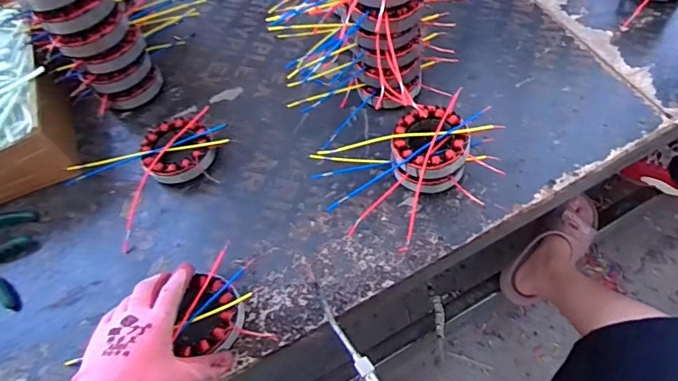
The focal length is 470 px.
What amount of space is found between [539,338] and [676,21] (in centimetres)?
66.1

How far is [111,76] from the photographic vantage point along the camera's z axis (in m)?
0.651

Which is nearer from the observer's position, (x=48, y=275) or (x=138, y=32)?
(x=48, y=275)

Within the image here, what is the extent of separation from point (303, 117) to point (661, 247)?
0.885 metres

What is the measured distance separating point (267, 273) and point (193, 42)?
405 mm

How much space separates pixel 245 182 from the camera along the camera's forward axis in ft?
1.966

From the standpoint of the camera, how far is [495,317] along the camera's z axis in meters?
0.993

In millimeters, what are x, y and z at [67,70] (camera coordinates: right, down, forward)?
(-350, -158, 645)

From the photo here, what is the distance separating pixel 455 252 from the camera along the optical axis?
0.524 metres

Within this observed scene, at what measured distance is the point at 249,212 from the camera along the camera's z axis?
0.578 metres

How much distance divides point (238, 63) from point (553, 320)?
807mm

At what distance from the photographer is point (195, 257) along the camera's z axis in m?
0.566

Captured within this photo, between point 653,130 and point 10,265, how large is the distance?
0.785 m

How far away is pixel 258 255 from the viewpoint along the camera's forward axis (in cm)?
55.5

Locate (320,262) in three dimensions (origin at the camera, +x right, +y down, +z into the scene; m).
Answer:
(-0.018, 0.079, 0.529)

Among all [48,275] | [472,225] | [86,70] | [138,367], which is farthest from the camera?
[86,70]

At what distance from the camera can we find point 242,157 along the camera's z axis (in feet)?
2.008

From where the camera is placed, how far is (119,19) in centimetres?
60.7

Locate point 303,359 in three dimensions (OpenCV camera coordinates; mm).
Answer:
(-72, 369, 1061)

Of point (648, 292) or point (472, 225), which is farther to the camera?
point (648, 292)

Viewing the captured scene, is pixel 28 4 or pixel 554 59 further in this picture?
pixel 554 59

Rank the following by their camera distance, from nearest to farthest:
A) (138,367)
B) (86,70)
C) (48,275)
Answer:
(138,367), (48,275), (86,70)

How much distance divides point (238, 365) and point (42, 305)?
245mm
